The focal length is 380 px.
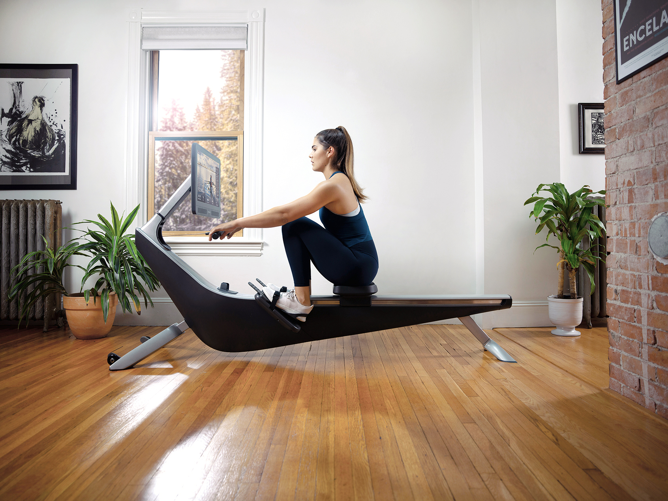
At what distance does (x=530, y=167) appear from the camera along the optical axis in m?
2.87

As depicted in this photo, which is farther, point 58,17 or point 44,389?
point 58,17

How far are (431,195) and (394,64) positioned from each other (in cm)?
110

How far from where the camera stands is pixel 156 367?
1955 millimetres

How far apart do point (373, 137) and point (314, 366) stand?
1.88 meters

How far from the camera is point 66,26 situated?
10.1 ft

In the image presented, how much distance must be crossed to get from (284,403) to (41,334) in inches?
88.2

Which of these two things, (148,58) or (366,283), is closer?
(366,283)

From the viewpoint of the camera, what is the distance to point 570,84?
3.11 meters

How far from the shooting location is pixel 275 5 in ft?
9.96

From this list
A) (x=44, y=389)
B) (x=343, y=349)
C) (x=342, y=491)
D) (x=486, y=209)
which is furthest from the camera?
(x=486, y=209)

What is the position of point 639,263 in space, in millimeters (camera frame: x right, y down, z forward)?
(1154, 49, 1388)

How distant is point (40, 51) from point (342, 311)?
3308 millimetres

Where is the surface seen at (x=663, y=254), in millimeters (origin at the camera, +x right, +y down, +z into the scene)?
(1134, 13, 1262)

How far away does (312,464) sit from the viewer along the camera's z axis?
1.04 meters

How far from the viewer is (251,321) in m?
1.87

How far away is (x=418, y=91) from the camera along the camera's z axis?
9.91 feet

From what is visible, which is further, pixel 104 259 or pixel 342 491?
pixel 104 259

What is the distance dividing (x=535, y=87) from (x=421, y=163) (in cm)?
103

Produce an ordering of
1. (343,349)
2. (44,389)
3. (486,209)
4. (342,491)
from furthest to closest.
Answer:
(486,209)
(343,349)
(44,389)
(342,491)

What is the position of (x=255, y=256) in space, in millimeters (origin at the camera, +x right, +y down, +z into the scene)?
(-630, 44, 3051)

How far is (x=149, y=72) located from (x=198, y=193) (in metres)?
2.01

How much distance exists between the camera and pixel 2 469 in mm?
1028
